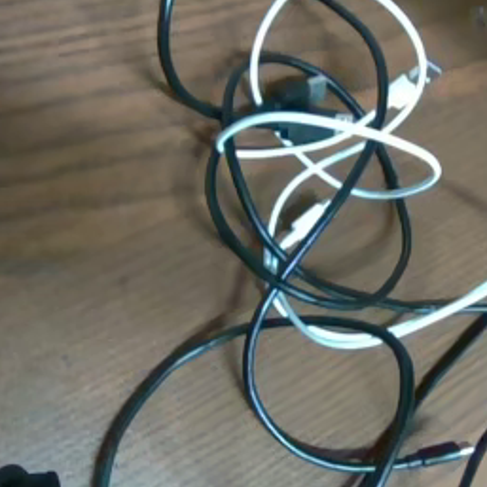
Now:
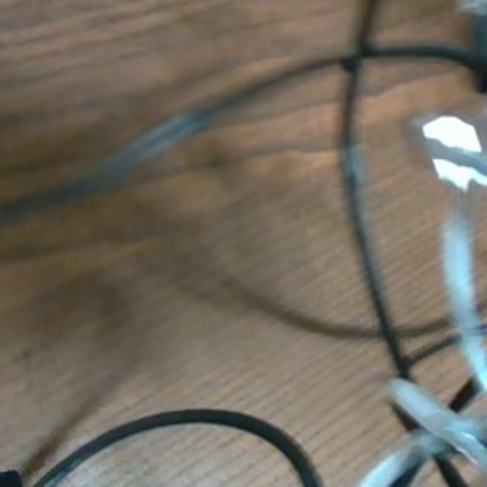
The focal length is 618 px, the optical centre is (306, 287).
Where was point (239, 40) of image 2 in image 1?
[287, 36]
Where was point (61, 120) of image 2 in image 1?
[149, 95]
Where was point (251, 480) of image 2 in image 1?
[295, 391]
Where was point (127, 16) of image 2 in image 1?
[200, 13]
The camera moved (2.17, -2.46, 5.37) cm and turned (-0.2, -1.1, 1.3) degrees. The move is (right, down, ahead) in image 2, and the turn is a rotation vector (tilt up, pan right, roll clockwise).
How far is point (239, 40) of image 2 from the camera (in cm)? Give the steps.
In image 1: (287, 36)
Lens distortion: small
With the camera's turn undone = (287, 36) rotated by (0.2, 1.1, -1.3) degrees = (293, 34)
Shift in x = 293 − 239 = 54 px
Pixels from centre = 293 − 306 = -13 px
Depth = (focal length × move right − pixels from centre × move ahead) ÷ shift = (618 × 2.17 − (-13) × 5.37) ÷ 54 = (1341.06 − (-69.81)) ÷ 54 = 1410.87 ÷ 54 = 26.1 cm
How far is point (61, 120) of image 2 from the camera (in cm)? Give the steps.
In image 1: (149, 95)
Lens distortion: small
With the camera's turn undone = (149, 95) rotated by (0.2, 1.1, -1.3) degrees = (157, 97)
Shift in x = 157 − 61 = 96 px
Pixels from centre = 157 − 306 = -149 px
Depth = (focal length × move right − pixels from centre × move ahead) ÷ shift = (618 × 2.17 − (-149) × 5.37) ÷ 96 = (1341.06 − (-800.13)) ÷ 96 = 2141.19 ÷ 96 = 22.3 cm
